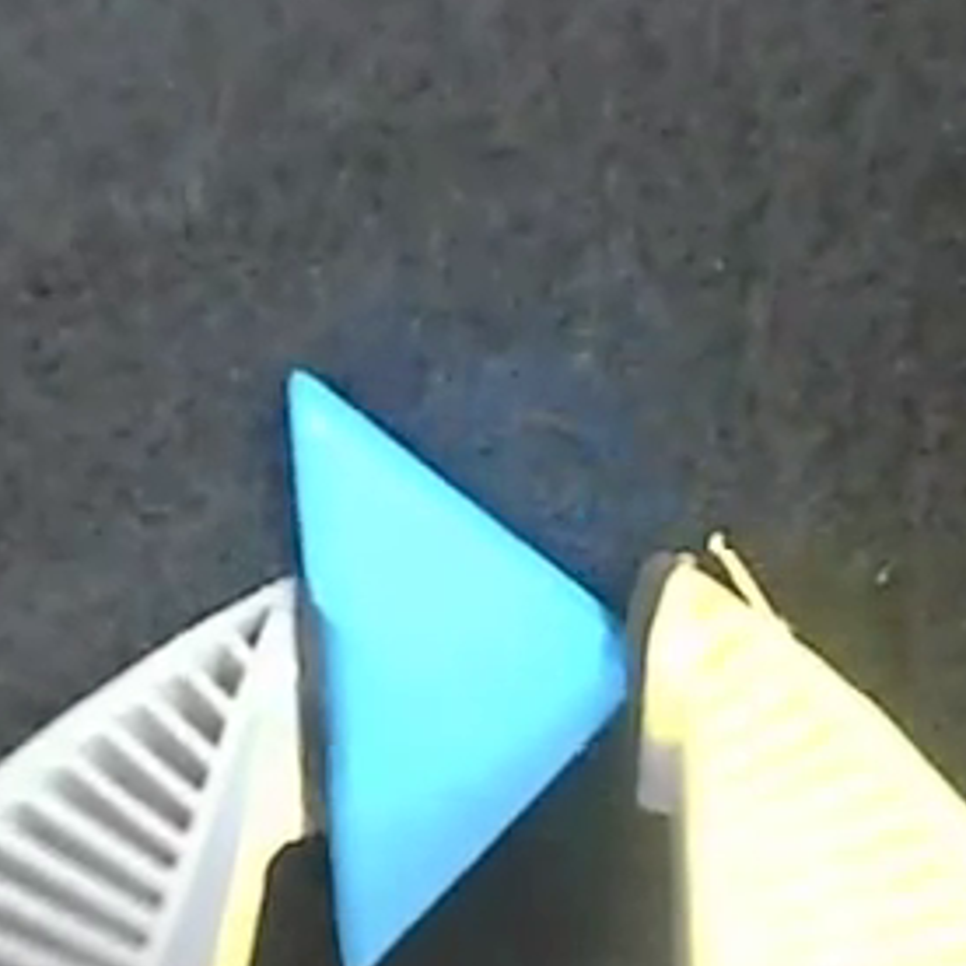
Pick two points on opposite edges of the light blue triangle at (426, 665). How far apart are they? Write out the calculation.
Real size ≈ 2.3 cm
Opposite edges: (305, 677), (625, 647)
Size in pixels = sqrt((625 - 305)^2 + (677 - 647)^2) = 321 px
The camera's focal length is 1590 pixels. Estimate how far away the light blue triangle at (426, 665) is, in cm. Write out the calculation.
Depth = focal length * real size / size in pixels = 1590 * 2.3 / 321 = 11.4 cm
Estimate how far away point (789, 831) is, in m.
0.096
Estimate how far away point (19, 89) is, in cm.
9.9
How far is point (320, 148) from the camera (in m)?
0.103
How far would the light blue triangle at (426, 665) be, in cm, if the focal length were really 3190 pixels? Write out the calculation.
Depth = focal length * real size / size in pixels = 3190 * 2.3 / 321 = 22.9 cm
